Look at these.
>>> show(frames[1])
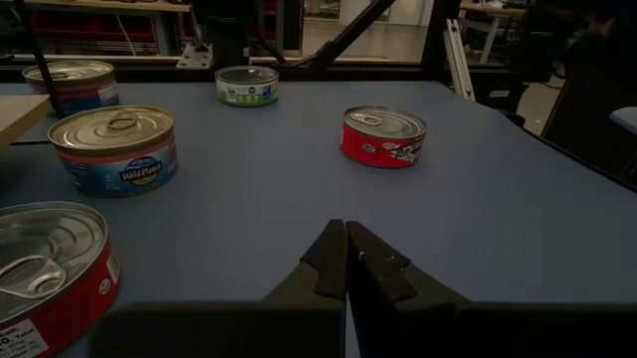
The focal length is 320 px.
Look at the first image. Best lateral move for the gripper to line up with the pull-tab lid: left.
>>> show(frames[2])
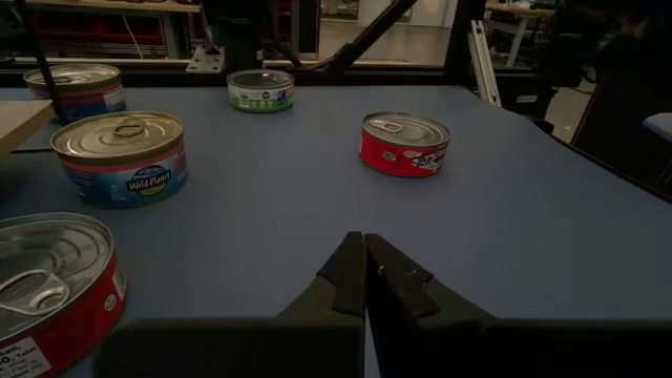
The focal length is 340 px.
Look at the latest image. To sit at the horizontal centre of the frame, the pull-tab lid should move right.
